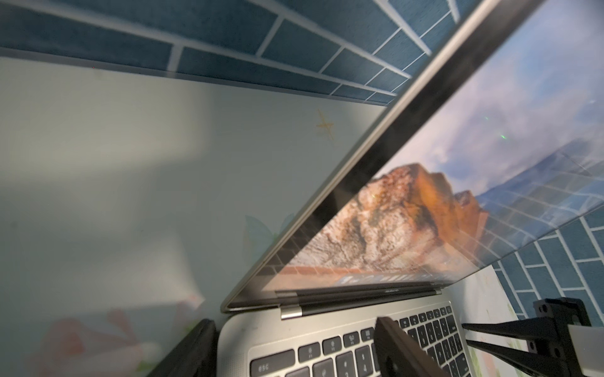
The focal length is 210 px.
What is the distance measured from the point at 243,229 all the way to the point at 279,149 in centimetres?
7.6

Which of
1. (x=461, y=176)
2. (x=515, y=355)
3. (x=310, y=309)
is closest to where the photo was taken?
(x=461, y=176)

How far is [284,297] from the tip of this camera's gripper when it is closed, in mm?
14

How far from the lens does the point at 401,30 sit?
240 millimetres

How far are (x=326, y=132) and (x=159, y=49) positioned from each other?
155 mm

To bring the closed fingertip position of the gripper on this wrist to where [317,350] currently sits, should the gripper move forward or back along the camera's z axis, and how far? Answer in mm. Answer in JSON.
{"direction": "forward", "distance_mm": 19}

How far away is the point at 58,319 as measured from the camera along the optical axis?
73mm

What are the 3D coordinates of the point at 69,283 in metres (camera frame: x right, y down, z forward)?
(-0.082, 0.028, 0.077)

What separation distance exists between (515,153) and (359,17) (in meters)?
0.19

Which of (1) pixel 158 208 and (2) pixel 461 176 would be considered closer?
(2) pixel 461 176

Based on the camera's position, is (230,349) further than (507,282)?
No

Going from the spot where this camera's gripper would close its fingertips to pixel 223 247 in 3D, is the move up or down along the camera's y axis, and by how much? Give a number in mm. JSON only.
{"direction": "up", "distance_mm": 27}

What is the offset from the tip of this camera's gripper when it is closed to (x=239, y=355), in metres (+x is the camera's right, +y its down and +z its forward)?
(-0.025, 0.014, 0.000)

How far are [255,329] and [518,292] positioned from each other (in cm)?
72.1

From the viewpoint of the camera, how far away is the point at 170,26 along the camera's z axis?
129 mm

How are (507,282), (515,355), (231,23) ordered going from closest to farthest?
(231,23)
(515,355)
(507,282)

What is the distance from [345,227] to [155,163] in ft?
0.33

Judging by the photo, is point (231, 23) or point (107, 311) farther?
point (231, 23)

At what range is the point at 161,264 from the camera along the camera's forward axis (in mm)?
96

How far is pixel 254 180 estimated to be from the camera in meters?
0.15

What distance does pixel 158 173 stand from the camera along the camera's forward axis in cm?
10.9

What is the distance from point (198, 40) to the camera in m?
0.14

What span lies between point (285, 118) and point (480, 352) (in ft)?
1.21

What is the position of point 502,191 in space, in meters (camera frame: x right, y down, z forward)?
(0.089, -0.004, 0.091)

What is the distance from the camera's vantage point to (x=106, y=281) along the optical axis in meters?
0.08

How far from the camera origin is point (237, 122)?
159mm

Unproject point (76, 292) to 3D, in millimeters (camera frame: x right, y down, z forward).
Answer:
(-80, 31, 77)
